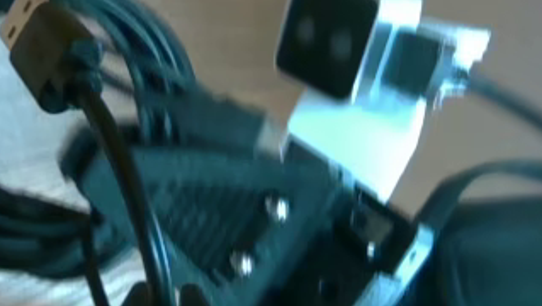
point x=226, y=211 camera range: 16.9 centimeters
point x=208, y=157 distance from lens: 15.8 centimeters
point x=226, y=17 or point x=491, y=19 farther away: Point x=491, y=19
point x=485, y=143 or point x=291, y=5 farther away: Point x=485, y=143
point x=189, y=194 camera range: 16.1 centimeters
